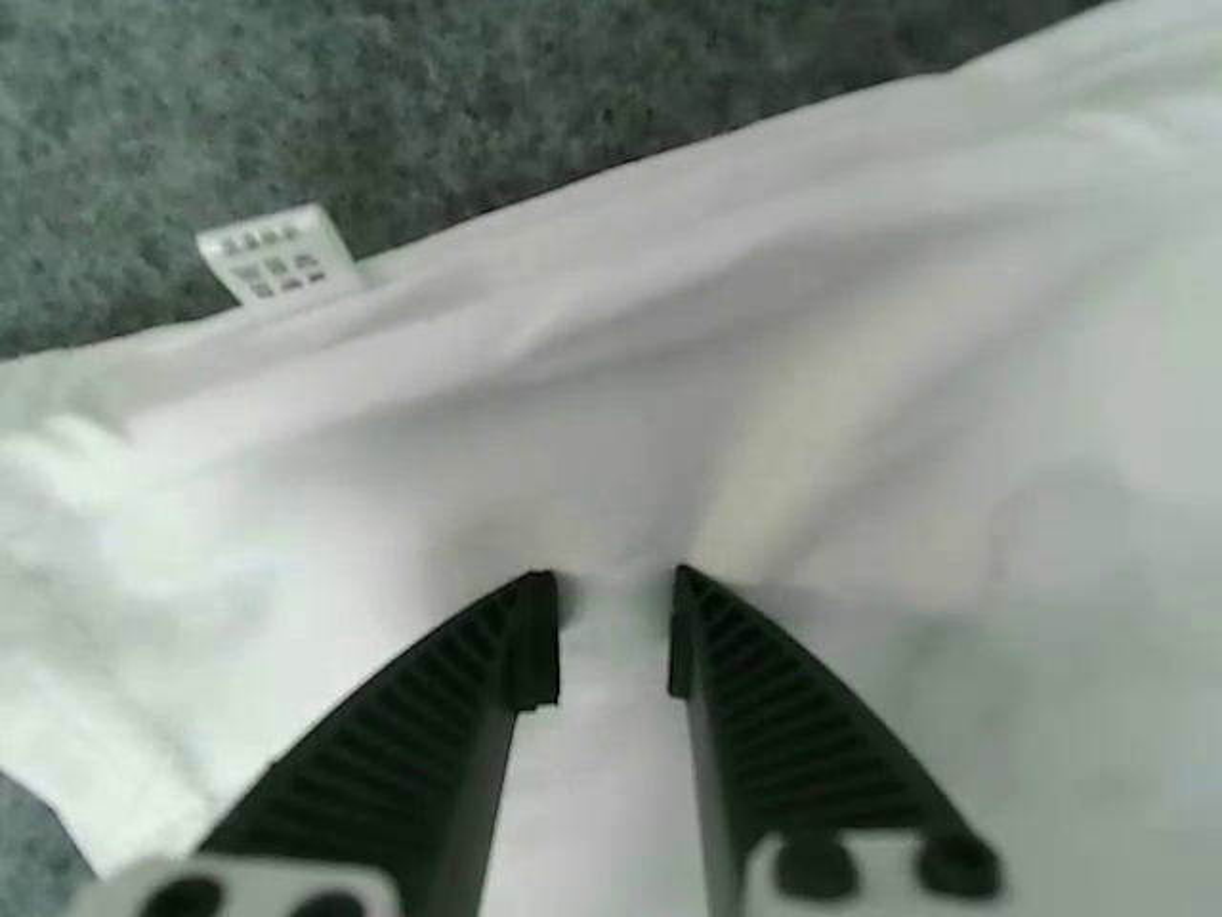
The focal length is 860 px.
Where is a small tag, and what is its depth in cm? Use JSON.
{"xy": [287, 256], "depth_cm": 11.3}
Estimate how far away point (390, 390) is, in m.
0.132
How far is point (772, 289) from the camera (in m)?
0.131
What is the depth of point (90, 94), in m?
0.106
